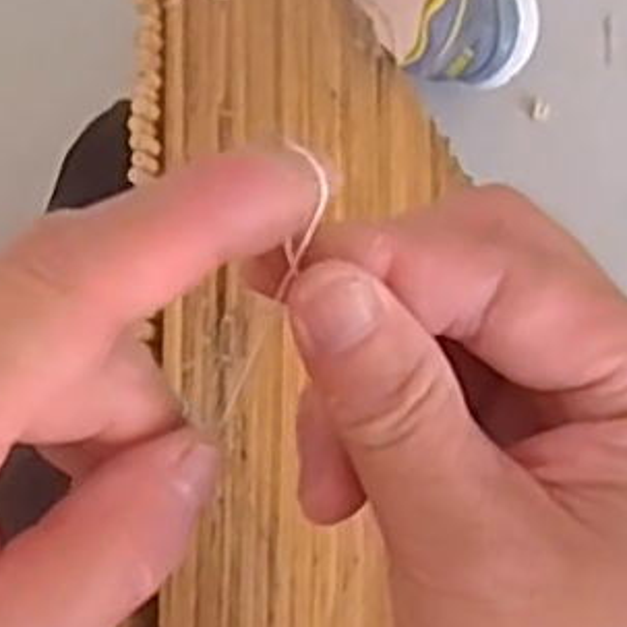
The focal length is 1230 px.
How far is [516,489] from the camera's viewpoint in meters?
0.199

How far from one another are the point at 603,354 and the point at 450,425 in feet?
0.088

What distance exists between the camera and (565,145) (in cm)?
88.4

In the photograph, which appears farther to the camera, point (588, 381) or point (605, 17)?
point (605, 17)

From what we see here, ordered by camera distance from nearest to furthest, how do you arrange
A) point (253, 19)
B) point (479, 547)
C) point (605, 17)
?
point (479, 547)
point (253, 19)
point (605, 17)

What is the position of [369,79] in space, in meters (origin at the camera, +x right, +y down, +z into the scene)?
(0.027, -0.112, 0.592)

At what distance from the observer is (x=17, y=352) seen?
0.171 m

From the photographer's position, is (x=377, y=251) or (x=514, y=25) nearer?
(x=377, y=251)

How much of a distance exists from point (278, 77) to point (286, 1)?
39 mm

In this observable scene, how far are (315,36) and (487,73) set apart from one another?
34.3 centimetres

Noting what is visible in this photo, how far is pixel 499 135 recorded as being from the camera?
2.883 ft

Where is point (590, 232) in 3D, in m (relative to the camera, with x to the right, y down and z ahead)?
(0.194, -0.057, 0.874)

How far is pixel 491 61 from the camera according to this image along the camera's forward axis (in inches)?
32.55

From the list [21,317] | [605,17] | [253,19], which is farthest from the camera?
[605,17]

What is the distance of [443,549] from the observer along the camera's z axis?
195 millimetres

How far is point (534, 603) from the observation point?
19.3 centimetres

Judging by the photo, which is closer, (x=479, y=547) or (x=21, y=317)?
(x=21, y=317)

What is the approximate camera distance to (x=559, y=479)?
201 mm

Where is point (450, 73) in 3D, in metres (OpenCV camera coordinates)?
(0.091, -0.160, 0.825)

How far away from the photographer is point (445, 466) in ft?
0.638

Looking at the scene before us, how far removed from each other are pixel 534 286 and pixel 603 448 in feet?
0.092

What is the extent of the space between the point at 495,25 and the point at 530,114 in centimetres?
8.7
